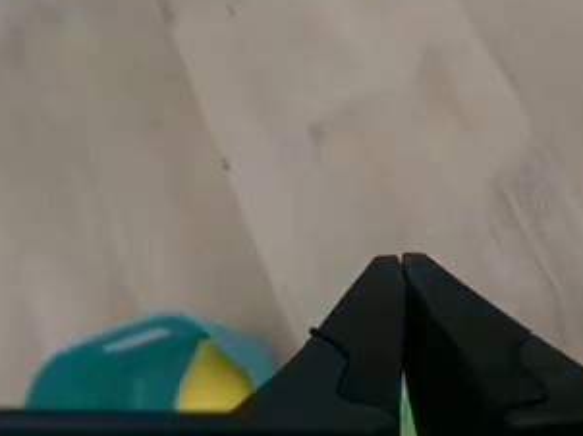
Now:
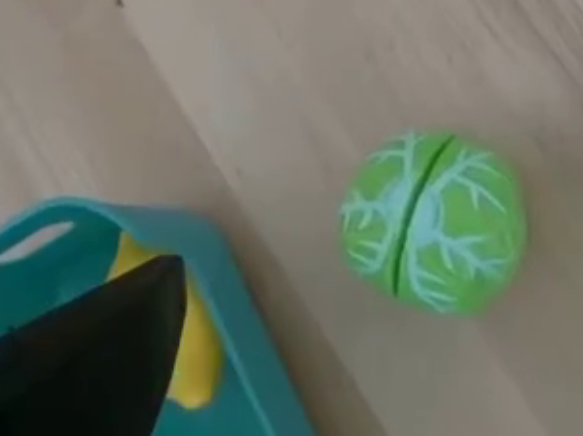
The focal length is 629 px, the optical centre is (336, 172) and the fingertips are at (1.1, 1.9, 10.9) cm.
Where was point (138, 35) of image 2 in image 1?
[235, 192]
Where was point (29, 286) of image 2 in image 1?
[124, 371]
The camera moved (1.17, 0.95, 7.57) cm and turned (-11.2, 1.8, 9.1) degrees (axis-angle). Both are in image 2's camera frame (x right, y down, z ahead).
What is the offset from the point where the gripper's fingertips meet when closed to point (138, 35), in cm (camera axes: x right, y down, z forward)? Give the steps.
In image 1: (235, 192)
Lens distortion: small
With the camera's turn undone = (235, 192) rotated by (11.2, -1.8, -9.1) degrees = (208, 86)
Disparity in x = 208 - 138 = 70 px
Pixels from centre = 208 - 336 = -128 px
Depth = (focal length · move right - pixels from centre · move ahead) / disparity = (629 · 1.17 - (-128) · 7.57) / 70 = (735.93 - (-968.96)) / 70 = 1704.89 / 70 = 24.4 cm
Right of the camera = (x - centre x) · depth / focal length = (138 - 336) · 24.4 / 629 = -7.7 cm
Down from the camera = (y - centre y) · depth / focal length = (35 - 172) · 24.4 / 629 = -5.3 cm
Offset = (right, down, depth) - fingertips = (-7.7, -5.3, 24.4) - (1.1, 1.9, 10.9) = (-8.8, -7.2, 13.5) cm
Would the fingertips close on that exact spot? no
